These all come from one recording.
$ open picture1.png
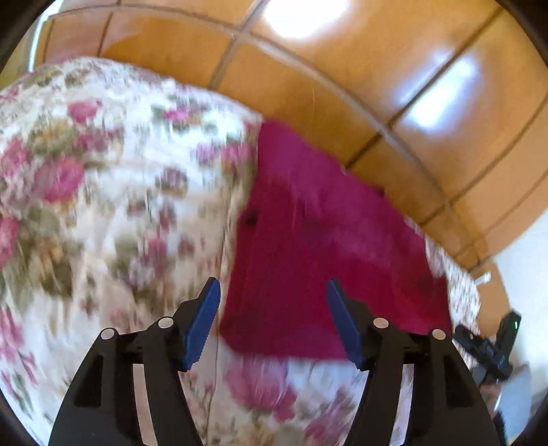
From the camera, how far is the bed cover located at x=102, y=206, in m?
about 0.133 metres

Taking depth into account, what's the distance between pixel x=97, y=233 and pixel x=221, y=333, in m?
about 0.125 metres

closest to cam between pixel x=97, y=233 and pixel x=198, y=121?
pixel x=97, y=233

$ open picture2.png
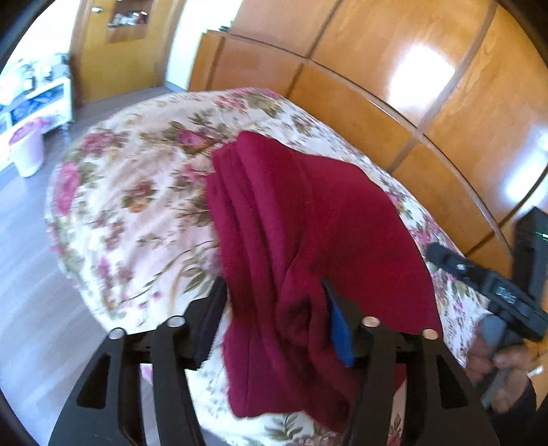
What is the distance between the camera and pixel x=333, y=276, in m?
about 0.128 metres

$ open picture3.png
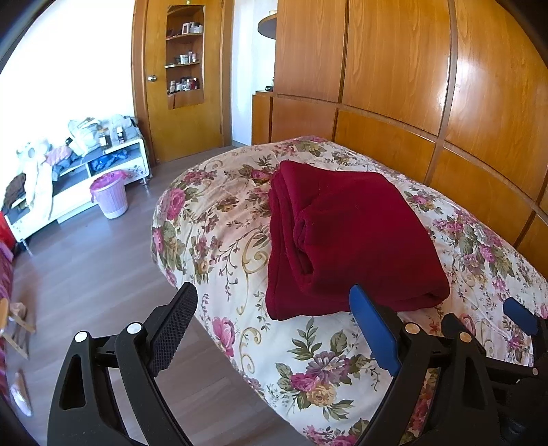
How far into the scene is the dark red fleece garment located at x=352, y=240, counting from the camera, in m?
about 0.191 metres

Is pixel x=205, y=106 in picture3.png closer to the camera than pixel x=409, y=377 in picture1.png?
nope

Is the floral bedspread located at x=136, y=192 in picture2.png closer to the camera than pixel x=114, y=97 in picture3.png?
yep

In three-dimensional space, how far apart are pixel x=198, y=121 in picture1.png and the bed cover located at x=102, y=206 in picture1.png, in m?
about 0.180 metres

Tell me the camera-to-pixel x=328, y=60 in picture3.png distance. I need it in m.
about 0.569 metres

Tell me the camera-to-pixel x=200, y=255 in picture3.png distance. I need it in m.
about 0.308 metres

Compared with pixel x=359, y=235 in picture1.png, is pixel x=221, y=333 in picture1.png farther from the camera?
nope

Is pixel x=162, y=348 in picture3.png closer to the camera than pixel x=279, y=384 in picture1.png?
yep

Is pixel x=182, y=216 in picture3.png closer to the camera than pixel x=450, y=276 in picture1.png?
yep

